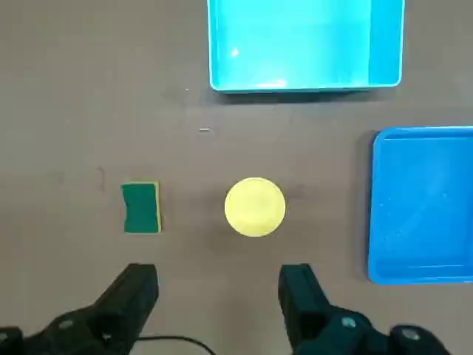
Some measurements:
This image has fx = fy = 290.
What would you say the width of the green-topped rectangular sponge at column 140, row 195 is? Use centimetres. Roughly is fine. 7 cm.
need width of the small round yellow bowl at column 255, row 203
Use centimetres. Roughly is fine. 12 cm.
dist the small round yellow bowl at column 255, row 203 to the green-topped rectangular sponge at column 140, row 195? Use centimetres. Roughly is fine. 24 cm.
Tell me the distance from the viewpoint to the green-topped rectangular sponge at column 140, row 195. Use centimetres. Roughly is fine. 59 cm.
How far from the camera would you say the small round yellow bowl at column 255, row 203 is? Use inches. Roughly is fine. 23 in.
